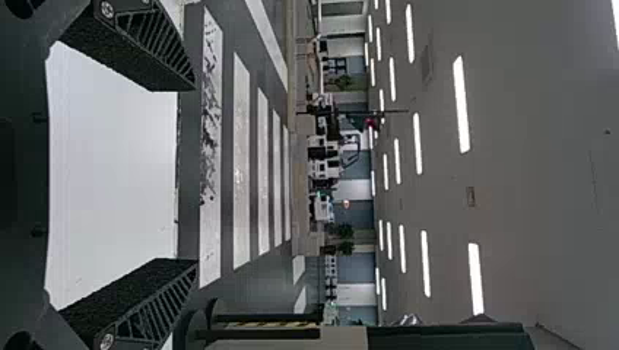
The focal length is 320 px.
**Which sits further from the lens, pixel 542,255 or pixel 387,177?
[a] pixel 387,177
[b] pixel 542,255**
a

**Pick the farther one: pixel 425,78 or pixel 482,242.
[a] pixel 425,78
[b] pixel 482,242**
a

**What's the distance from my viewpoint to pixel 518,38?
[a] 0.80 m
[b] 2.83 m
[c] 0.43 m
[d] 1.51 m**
b

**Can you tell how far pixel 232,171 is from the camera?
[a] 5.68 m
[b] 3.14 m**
b

